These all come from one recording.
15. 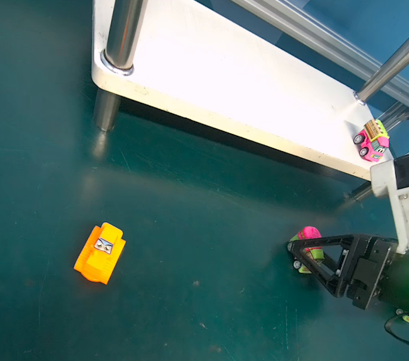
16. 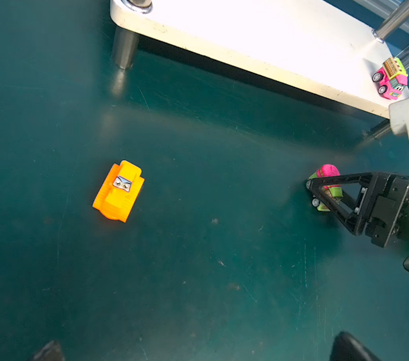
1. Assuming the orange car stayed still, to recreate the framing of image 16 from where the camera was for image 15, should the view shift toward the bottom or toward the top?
toward the bottom
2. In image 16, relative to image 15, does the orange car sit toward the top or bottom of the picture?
top
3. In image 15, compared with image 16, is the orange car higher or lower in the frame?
lower
